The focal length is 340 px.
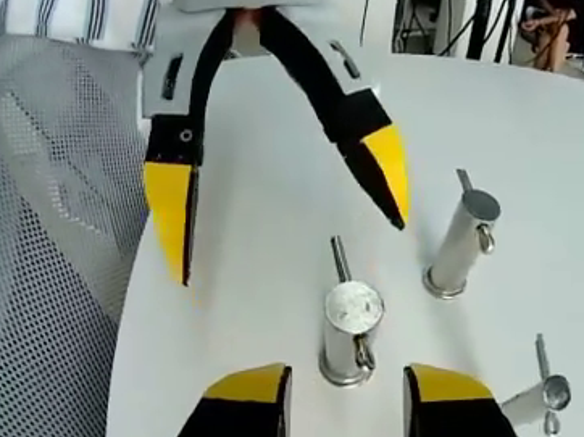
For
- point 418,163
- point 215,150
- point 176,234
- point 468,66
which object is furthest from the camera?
point 468,66

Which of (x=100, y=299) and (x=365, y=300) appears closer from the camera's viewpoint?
(x=365, y=300)

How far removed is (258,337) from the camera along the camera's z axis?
0.169 m

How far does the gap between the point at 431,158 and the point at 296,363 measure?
0.624ft

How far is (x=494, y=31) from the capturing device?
1447 mm

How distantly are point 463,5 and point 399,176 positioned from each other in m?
1.980

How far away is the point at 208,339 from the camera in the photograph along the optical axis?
169 millimetres

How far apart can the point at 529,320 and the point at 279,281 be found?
148mm

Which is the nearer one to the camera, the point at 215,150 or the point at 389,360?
the point at 389,360

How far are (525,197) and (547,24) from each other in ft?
6.533

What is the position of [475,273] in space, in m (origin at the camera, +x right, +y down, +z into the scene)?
(0.109, 0.033, 0.182)

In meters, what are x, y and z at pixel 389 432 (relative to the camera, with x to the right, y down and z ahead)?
(0.042, 0.098, 0.129)

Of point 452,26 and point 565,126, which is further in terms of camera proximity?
point 452,26

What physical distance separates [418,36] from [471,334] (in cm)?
255.3

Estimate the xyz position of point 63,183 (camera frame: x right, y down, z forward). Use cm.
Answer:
(-16.4, -2.5, 20.4)

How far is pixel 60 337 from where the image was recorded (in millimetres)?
169

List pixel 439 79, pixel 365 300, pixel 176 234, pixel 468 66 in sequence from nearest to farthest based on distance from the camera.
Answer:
pixel 365 300
pixel 176 234
pixel 439 79
pixel 468 66

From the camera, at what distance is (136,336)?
17.2 cm

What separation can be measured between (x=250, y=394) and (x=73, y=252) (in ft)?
0.589

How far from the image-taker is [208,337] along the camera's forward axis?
170 millimetres

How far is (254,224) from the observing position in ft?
0.726

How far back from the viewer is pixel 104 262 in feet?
0.729

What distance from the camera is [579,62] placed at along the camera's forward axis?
141.6 cm
